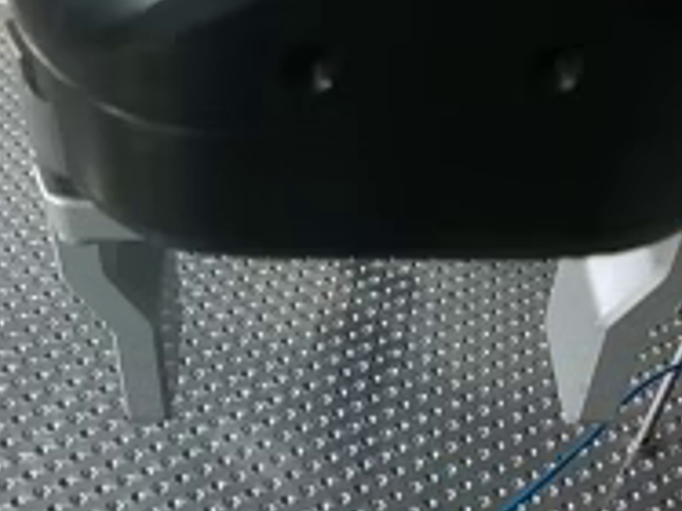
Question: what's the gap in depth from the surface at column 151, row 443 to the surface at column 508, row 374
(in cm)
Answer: 11.1 cm

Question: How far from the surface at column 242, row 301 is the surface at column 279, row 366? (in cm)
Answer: 7.1 cm

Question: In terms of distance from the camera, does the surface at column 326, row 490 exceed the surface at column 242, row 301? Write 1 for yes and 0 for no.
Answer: 0

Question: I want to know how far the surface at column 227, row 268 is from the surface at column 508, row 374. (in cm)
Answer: 20.7 cm

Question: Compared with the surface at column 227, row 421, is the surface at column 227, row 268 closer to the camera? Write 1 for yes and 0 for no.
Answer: 0

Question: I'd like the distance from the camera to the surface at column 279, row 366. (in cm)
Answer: 69.7 cm

